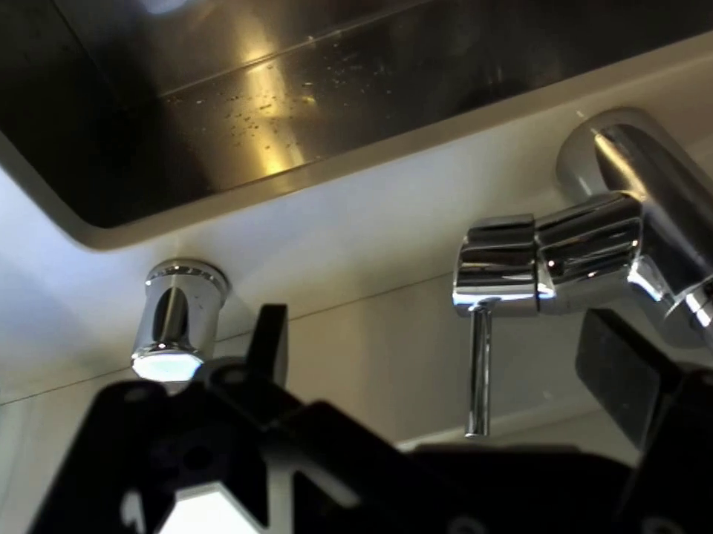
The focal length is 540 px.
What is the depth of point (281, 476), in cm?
9.5
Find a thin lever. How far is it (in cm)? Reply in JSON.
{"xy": [479, 378], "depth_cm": 23.3}
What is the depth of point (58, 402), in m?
0.371
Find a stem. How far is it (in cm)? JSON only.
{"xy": [682, 193], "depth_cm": 23.2}
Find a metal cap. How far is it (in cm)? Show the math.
Pixel: (179, 315)
Edges: (143, 312), (216, 330)
Apparent span = √((216 - 143)² + (330 - 312)²) = 75 px
Actual span ≈ 4.0 cm
Distance from the camera = focal length × actual span / apparent span = 540 × 4.0 / 75 = 28.8 cm
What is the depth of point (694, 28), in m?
0.277
